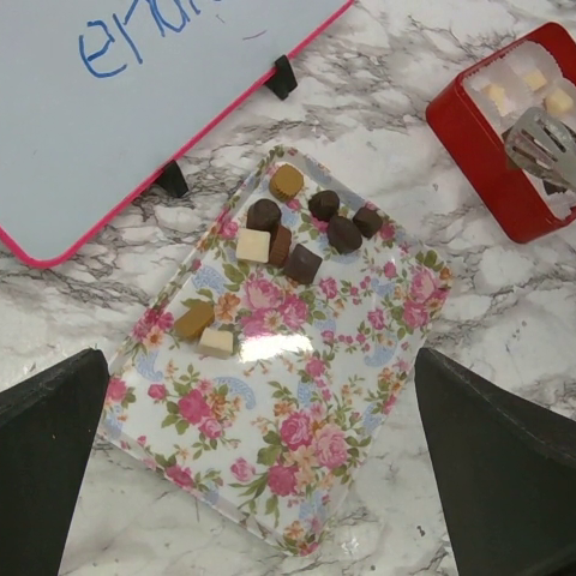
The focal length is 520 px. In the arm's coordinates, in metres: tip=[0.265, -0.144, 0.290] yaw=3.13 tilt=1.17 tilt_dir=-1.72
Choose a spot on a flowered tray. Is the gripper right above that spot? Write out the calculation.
Flowered tray: pixel (252, 425)
Going straight down, the gripper lands at: (160, 411)
Error right in the picture ≈ 0.073 m
Error up in the picture ≈ -0.010 m
Picture right, in the arm's axes = (cos(yaw), sin(yaw)) = (cos(3.13), sin(3.13)) = (-1.000, 0.012)
Picture up, in the arm's axes = (-sin(yaw), cos(yaw)) = (-0.012, -1.000)
Move = error right × picture right + error up × picture up = 0.073 × (-1.000, 0.012) + (-0.010) × (-0.012, -1.000) = (-0.073, 0.011) m
Target = tip + move = (0.265, -0.144) + (-0.073, 0.011) = (0.192, -0.133) m
Distance to move = √((-0.073)² + 0.011²) = 0.074 m
Lined up (within 0.02 m)? 0.074 ≥ 0.02, so no
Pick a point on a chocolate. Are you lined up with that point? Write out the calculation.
Chocolate: pixel (323, 204)
Going straight down, the gripper lands at: (160, 411)
Error right in the picture ≈ 0.130 m
Error up in the picture ≈ 0.182 m
Picture right, in the arm's axes = (cos(yaw), sin(yaw)) = (cos(3.13), sin(3.13)) = (-1.000, 0.012)
Picture up, in the arm's axes = (-sin(yaw), cos(yaw)) = (-0.012, -1.000)
Move = error right × picture right + error up × picture up = 0.130 × (-1.000, 0.012) + 0.182 × (-0.012, -1.000) = (-0.132, -0.180) m
Target = tip + move = (0.265, -0.144) + (-0.132, -0.180) = (0.133, -0.324) m
Distance to move = √((-0.132)² + (-0.180)²) = 0.223 m
Lined up (within 0.02 m)? 0.223 ≥ 0.02, so no
